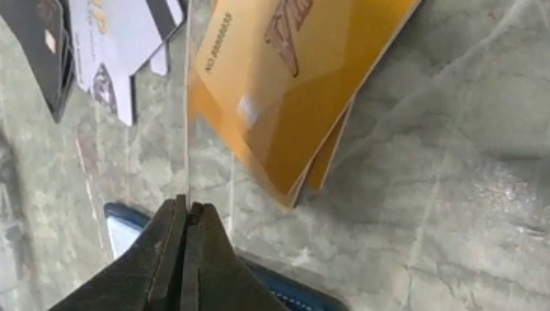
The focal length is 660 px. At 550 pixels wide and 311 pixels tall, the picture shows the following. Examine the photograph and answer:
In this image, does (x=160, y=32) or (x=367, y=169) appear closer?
(x=367, y=169)

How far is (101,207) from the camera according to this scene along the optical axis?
332mm

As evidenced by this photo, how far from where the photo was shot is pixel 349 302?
193 millimetres

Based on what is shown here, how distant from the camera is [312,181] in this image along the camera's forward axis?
0.19 m

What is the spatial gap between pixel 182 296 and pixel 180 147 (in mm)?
160

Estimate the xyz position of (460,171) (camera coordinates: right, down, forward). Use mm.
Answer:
(40, 3, 148)

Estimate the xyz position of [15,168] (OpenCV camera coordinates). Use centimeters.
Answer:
(-18.4, 0.9, 45.1)

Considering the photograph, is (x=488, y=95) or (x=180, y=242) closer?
(x=180, y=242)

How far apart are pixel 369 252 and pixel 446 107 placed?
2.02 inches

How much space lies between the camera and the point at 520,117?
13.3cm

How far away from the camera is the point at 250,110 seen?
195 millimetres

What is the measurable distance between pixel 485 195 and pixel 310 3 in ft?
0.20

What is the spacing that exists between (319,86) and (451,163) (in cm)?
3.9

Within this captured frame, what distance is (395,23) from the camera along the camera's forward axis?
0.14 m

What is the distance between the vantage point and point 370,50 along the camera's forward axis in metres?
0.15

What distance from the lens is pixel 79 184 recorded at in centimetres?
35.2

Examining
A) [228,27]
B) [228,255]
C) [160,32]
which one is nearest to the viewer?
[228,255]

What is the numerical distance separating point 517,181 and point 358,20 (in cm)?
4.9

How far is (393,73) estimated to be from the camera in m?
0.15

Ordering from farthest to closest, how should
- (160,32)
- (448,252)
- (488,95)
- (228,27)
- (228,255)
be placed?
(160,32)
(228,27)
(448,252)
(488,95)
(228,255)

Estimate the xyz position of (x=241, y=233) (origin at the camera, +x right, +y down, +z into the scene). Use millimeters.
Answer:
(-12, 27, 229)

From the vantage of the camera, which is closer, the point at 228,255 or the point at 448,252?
the point at 228,255

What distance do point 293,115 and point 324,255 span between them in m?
0.04
